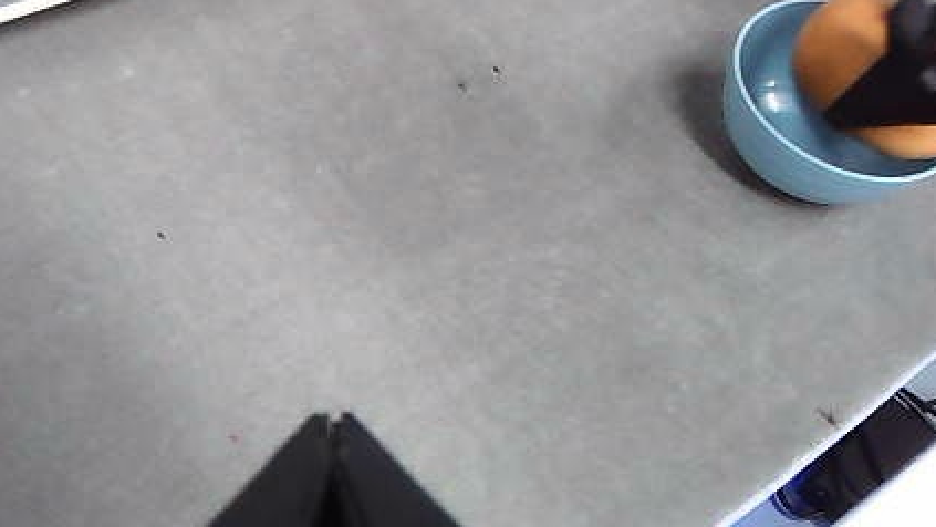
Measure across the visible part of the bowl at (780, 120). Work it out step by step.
Real span ≈ 10.7 cm
Edges: (739, 29), (877, 196)
Span in the image = √((877 - 739)² + (196 - 29)²) = 217 px
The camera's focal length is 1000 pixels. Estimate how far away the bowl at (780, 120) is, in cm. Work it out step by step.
Depth = focal length · real span / span in the image = 1000 · 10.7 / 217 = 49.3 cm
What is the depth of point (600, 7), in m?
0.599
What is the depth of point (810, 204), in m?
0.540
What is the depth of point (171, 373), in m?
0.457
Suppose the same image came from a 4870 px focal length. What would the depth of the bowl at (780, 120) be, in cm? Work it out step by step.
Depth = focal length · real span / span in the image = 4870 · 10.7 / 217 = 240.1 cm
